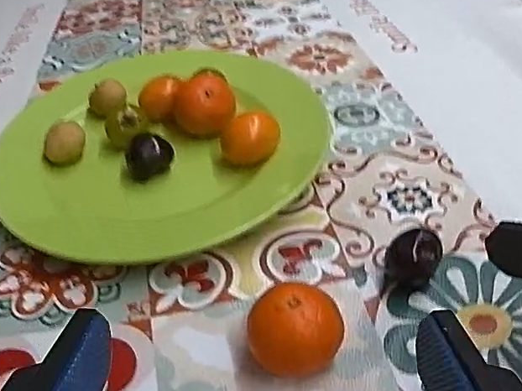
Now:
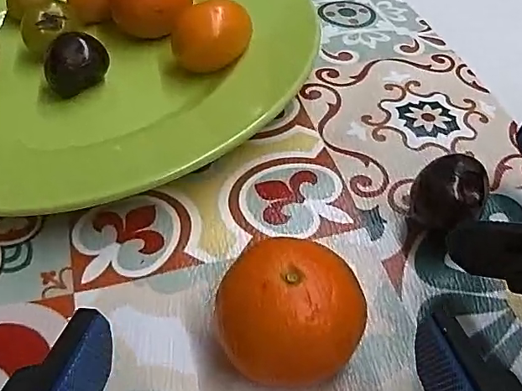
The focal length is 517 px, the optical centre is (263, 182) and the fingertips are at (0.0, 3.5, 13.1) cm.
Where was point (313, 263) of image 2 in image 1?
[309, 296]
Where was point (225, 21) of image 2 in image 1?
[260, 129]
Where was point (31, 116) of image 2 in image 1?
[116, 193]
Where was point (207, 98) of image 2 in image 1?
[246, 185]
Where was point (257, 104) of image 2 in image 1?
[282, 189]
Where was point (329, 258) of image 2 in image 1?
[322, 296]
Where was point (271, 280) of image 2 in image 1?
[281, 305]
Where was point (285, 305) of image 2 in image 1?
[288, 320]
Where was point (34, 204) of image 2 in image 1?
[120, 257]
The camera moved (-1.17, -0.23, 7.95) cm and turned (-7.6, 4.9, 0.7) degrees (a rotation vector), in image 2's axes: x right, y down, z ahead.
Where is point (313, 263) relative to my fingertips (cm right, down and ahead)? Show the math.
Same point in image 1: (309, 296)
Lens distortion: small
Corrected for the turn = (309, 296) rotated by (7.6, -4.9, -0.7) degrees = (265, 225)
Disparity in x = 265 - 313 = -48 px
Pixels from centre = 265 - 263 = 2 px
Depth = (focal length * move right - pixels from centre * move ahead) / disparity = (517 * (-1.17) - 2 * 7.95) / (-48) = (-604.89 - 15.9) / (-48) = -620.79 / (-48) = 12.9 cm
Right of the camera = (x - centre x) * depth / focal length = (313 - 263) * 12.9 / 517 = 1.2 cm
Down from the camera = (y - centre y) * depth / focal length = (263 - 182) * 12.9 / 517 = 2.0 cm
Offset = (right, down, depth) - fingertips = (1.2, 2.0, 12.9) - (0.0, 3.5, 13.1) = (1.2, -1.5, -0.2) cm
Between the fingers? maybe
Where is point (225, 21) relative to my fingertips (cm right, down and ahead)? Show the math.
Same point in image 1: (260, 129)
Lens distortion: too large to triangulate
Estimated depth ~ 20.9 cm
Right of the camera ~ -1.6 cm
Down from the camera ~ -6.8 cm
Offset = (right, down, depth) - fingertips = (-1.6, -6.8, 20.9) - (0.0, 3.5, 13.1) = (-1.6, -10.3, 7.8) cm
Between the fingers? no
